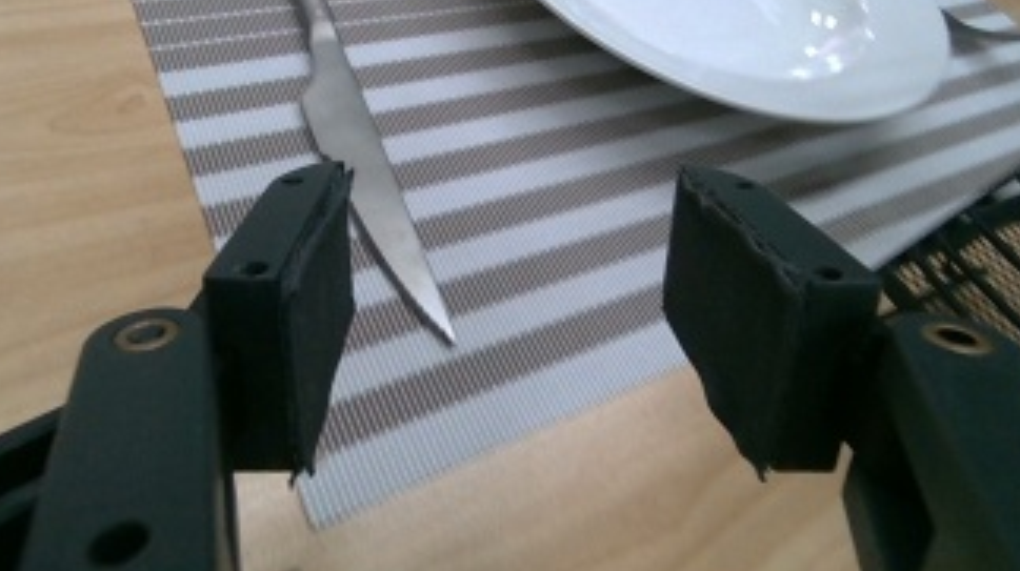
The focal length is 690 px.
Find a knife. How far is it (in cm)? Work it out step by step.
Position in the image: (342, 99)
Edges: (304, 121), (363, 98)
Span in the image = √((363 − 304)² + (121 − 98)²) = 63 px
True span ≈ 2.2 cm
Depth = focal length × true span / span in the image = 690 × 2.2 / 63 = 24.1 cm
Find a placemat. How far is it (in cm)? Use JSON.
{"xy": [557, 181], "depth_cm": 23.3}
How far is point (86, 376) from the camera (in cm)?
6.6
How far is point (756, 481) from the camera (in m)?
0.184
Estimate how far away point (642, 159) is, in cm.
24.9
